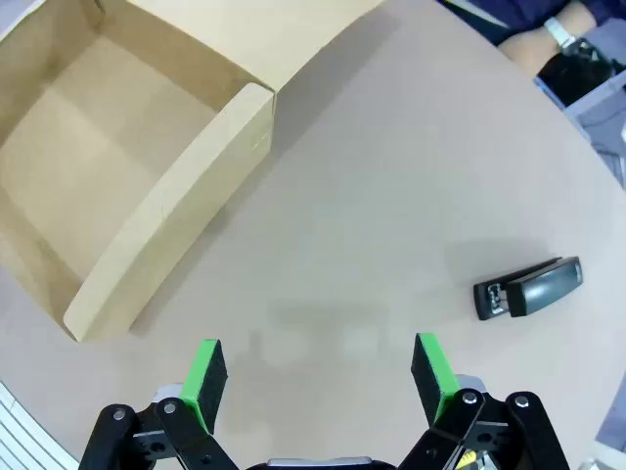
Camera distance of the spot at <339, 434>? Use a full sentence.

The camera is separated from the spot at <339, 434> by 24.9 centimetres.

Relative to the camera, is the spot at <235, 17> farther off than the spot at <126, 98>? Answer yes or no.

No.

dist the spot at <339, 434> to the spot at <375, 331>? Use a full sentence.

The actual distance between the spot at <339, 434> and the spot at <375, 331> is close to 8.7 centimetres.

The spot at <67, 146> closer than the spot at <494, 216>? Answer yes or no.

Yes.

